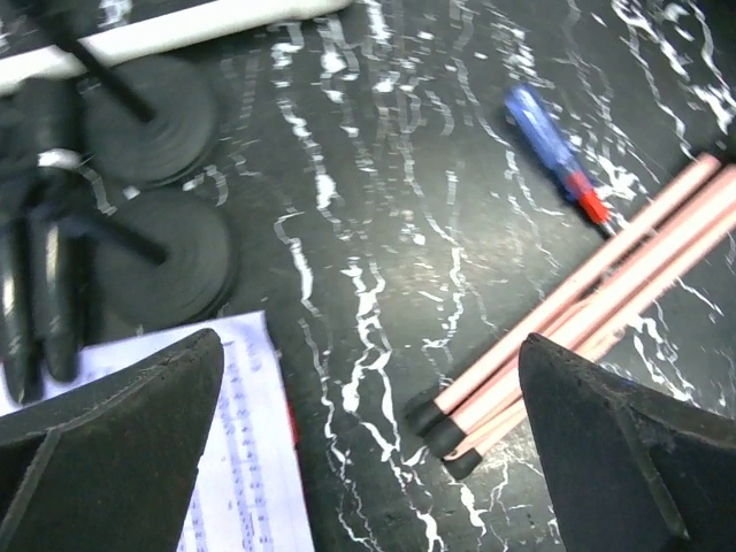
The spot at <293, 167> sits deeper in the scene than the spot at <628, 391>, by 30.6 cm.
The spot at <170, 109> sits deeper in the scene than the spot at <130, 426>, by 30.0 cm.
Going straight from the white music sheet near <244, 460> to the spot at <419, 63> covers 33.8 cm.
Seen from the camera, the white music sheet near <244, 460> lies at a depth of 35.9 cm.
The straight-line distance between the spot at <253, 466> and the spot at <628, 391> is 31.6 cm.
